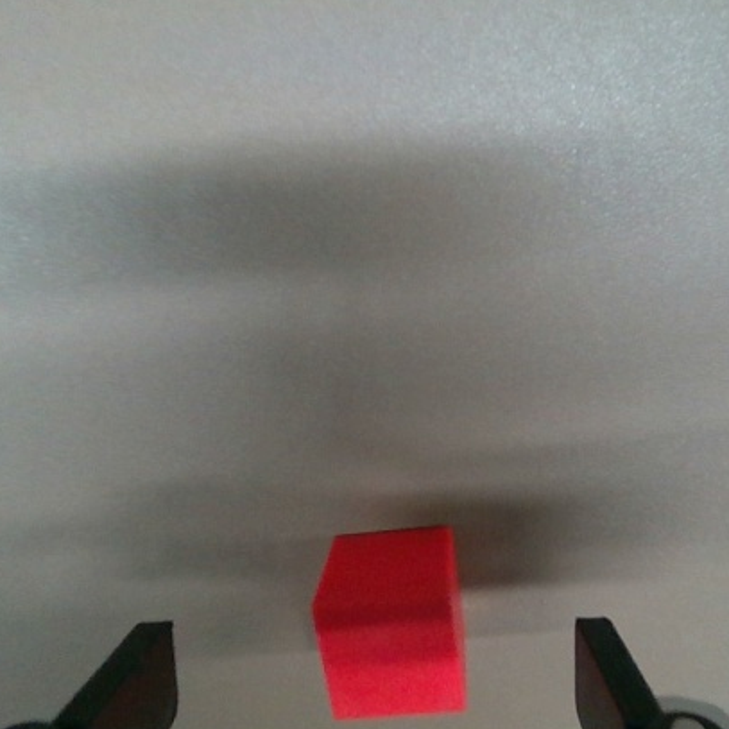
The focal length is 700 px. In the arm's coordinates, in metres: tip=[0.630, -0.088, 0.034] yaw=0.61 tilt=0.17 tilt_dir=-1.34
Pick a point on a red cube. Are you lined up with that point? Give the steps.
Red cube: at (387, 600)
Where the gripper would land: (381, 602)
Gap right in the image ≈ 0.002 m
Gap up in the image ≈ 0.001 m
Image right, in the arm's axes = (cos(yaw), sin(yaw)) = (cos(0.61), sin(0.61)) = (0.820, 0.573)
Image up, in the arm's axes = (-sin(yaw), cos(yaw)) = (-0.573, 0.820)
Move = gap right × image right + gap up × image up = 0.002 × (0.820, 0.573) + 0.001 × (-0.573, 0.820) = (0.001, 0.002) m
New position = tip + move = (0.630, -0.088) + (0.001, 0.002) = (0.631, -0.086) m
Distance to move = √(0.001² + 0.002²) = 0.002 m
Lined up (within 0.02 m)? 0.002 < 0.02, so yes
